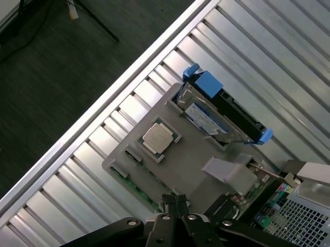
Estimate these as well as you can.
The processor chip at [159, 138] sits 35 centimeters from the camera.
Going straight from the slatted metal table at [268, 46] to the hard drive at [214, 115] covers 25 centimeters.
Between the hard drive at [214, 115] and the gray fixture at [193, 162], the greater distance from the camera belongs to the gray fixture.
In this photo, of pixel [203, 211] and pixel [45, 119], the one closer to the camera is pixel [203, 211].
Pixel [166, 46] and the gray fixture at [193, 162] are 22 centimeters apart.
The slatted metal table at [268, 46] is at a depth of 40 centimeters.
The estimated distance from the processor chip at [159, 138] to pixel [45, 119] is 110 centimeters.
Pixel [221, 201] lies at roughly 32 centimeters from the camera.
